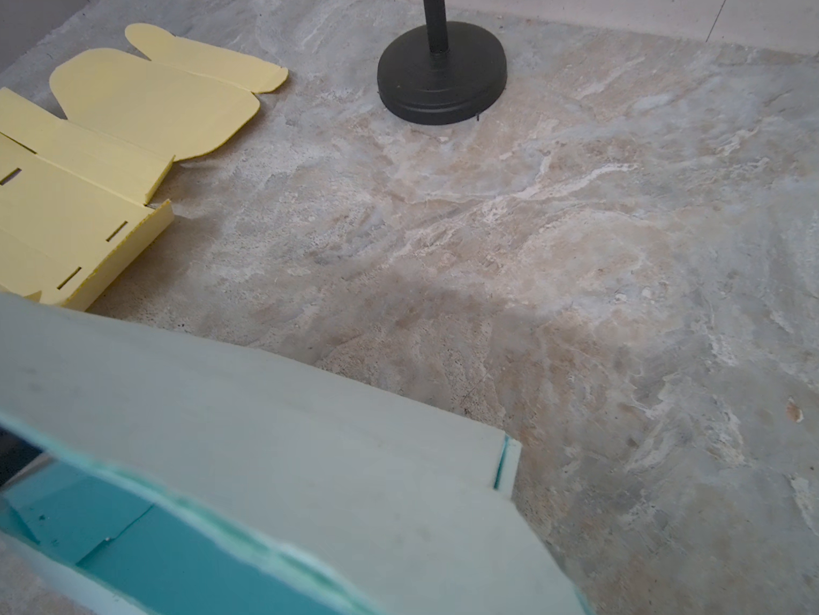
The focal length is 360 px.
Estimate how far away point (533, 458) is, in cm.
19.5
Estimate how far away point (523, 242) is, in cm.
25.1
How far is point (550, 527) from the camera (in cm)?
18.1
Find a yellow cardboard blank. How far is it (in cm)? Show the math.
Location: (113, 162)
Edges: (63, 168), (81, 126)
Apparent span = sqrt((81 - 63)**2 + (168 - 126)**2) = 46 px
Actual span ~ 4.0 cm
Depth = focal length * actual span / apparent span = 360 * 4.0 / 46 = 31.3 cm
